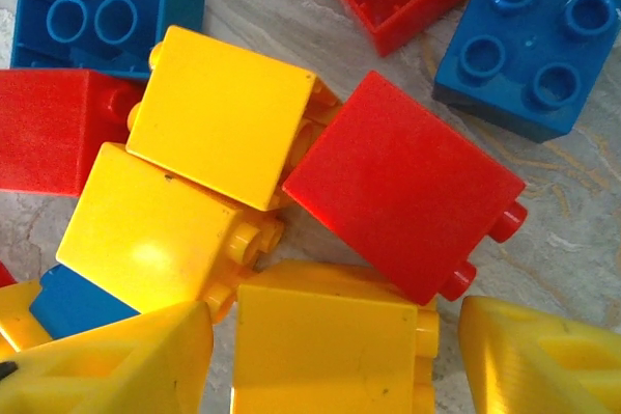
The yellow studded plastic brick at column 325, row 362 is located 1.8cm from the end effector's fingertips.
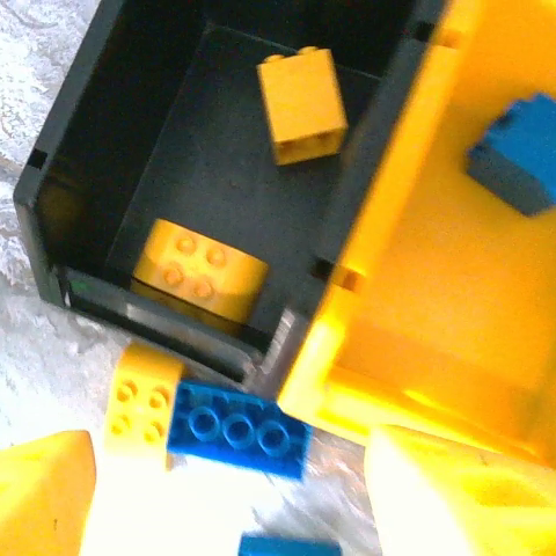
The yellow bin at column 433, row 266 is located 16.5cm from the end effector's fingertips.
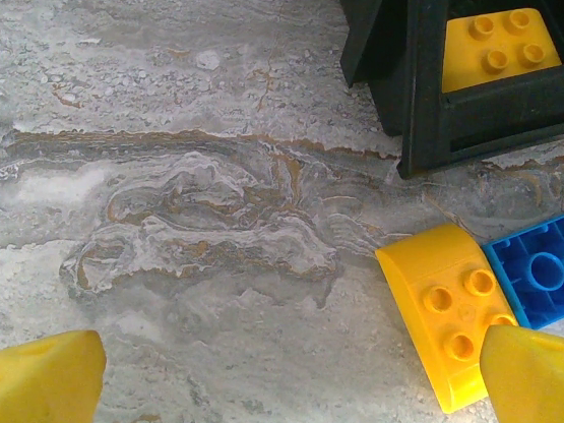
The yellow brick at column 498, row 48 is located 14.7cm from the end effector's fingertips.
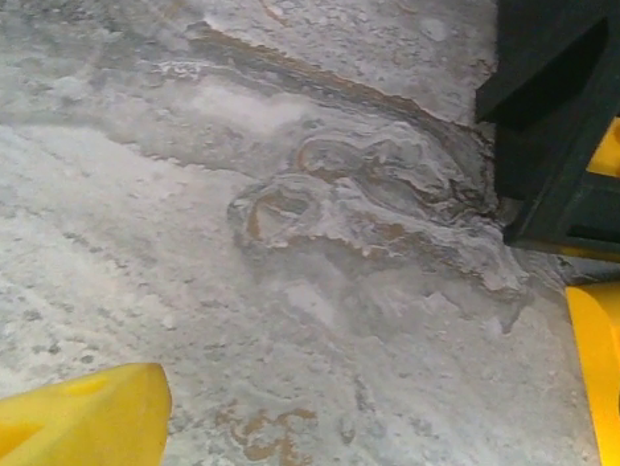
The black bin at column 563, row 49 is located 10.3cm from the end effector's fingertips.
